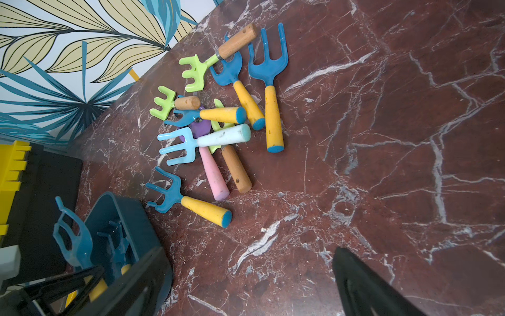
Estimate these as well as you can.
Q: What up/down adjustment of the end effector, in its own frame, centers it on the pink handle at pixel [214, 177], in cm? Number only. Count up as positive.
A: -7.4
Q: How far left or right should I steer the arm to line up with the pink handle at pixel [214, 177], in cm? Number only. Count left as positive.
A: 5.7
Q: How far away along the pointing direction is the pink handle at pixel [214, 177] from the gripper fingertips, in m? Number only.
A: 0.186
